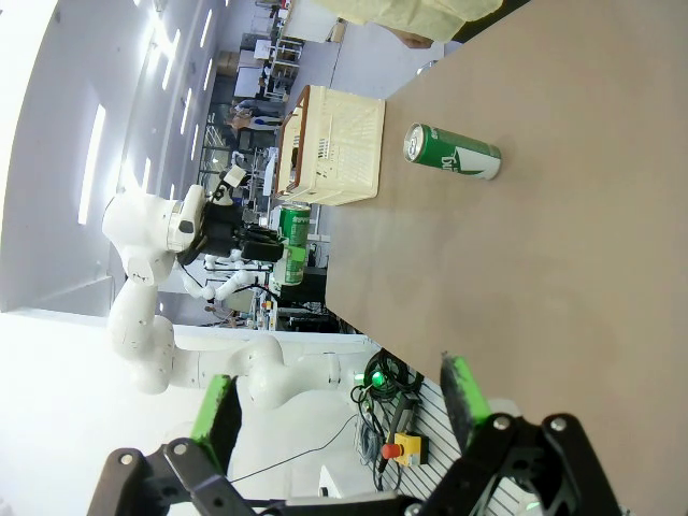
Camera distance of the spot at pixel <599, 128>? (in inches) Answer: 13.3 in
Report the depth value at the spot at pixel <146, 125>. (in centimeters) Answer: 432.5 cm
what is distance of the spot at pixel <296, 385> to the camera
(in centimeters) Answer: 104.3 cm
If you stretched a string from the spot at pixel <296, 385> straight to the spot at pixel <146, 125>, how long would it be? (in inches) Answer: 182.3 in
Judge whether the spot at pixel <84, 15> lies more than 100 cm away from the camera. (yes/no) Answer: yes
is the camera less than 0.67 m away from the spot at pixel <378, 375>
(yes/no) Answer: no
